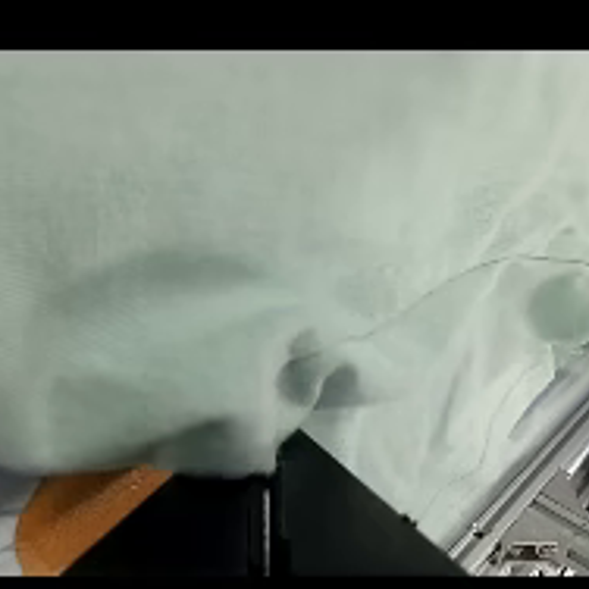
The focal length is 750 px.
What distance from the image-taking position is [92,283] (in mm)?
107

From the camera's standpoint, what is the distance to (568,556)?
1.377 feet

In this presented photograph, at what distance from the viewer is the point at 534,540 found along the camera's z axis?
424 millimetres

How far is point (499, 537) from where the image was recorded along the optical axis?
1.362ft

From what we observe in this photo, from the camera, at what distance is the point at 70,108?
0.309ft
